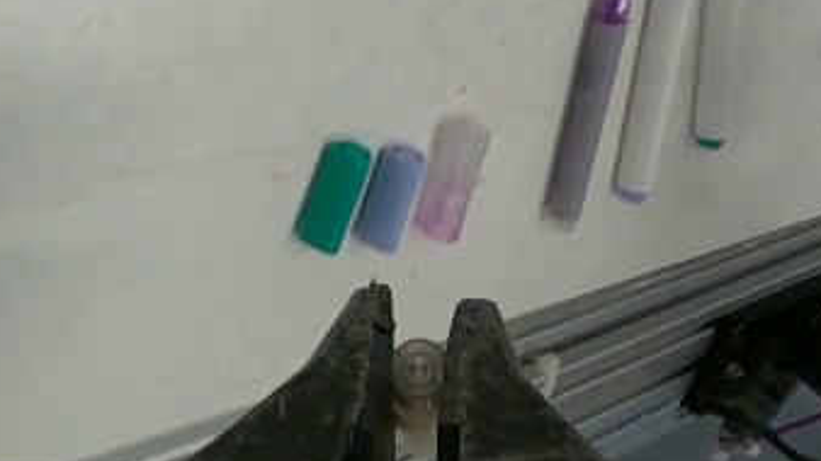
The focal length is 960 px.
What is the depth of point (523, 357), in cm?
40.7
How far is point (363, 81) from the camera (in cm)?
25.3
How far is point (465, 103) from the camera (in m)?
0.28
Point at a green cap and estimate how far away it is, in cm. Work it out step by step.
Location: (336, 188)
Endpoints: (314, 246), (353, 141)
Size in pixels = √((353 − 314)² + (246 − 141)²) = 112 px
True size ≈ 3.1 cm
Distance from the camera = focal length × true size ÷ size in pixels = 960 × 3.1 ÷ 112 = 26.6 cm
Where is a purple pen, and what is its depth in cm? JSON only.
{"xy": [613, 1], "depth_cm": 29.0}
